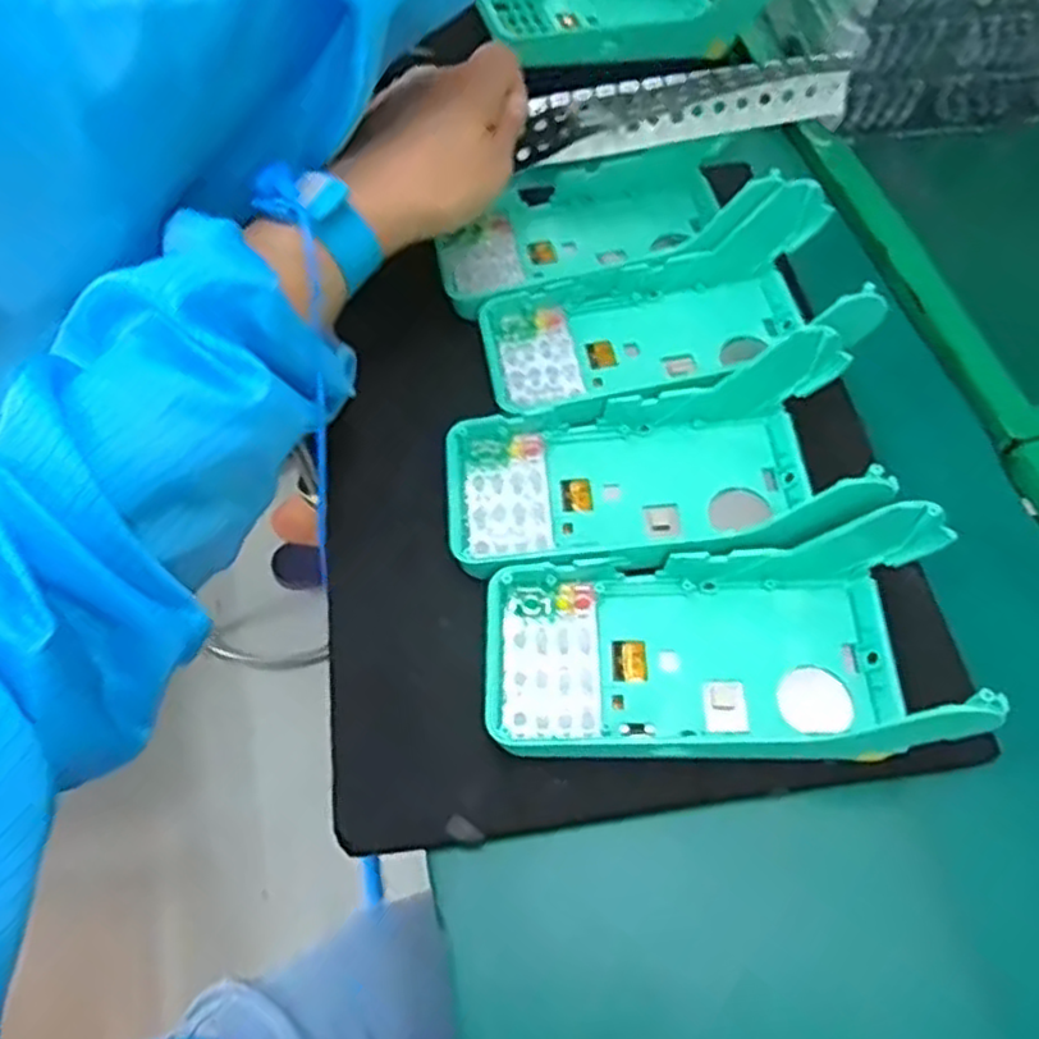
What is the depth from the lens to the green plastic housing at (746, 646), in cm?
30.8
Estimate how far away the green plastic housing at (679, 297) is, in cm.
38.6
